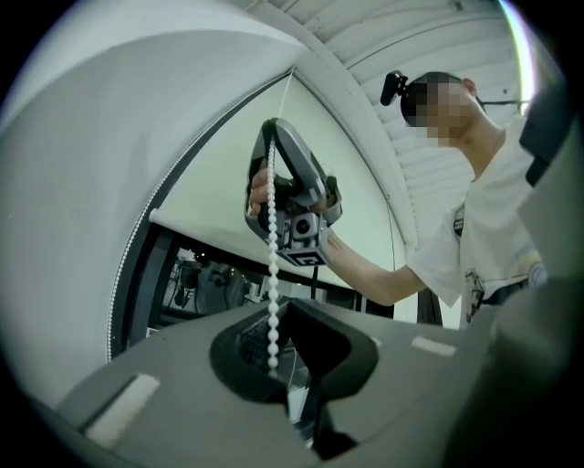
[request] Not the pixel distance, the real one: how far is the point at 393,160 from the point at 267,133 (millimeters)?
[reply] ~1679 millimeters
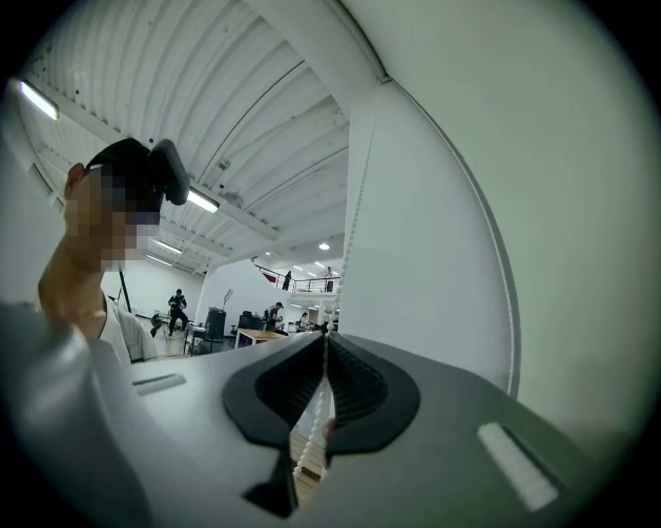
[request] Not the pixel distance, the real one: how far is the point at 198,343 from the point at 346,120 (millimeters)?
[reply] ~4541 millimeters
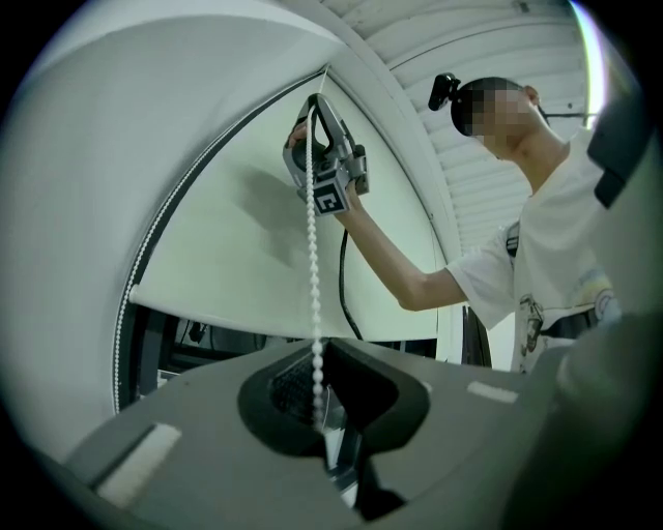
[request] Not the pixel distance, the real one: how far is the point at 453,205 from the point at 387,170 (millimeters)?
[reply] ~1419 millimeters
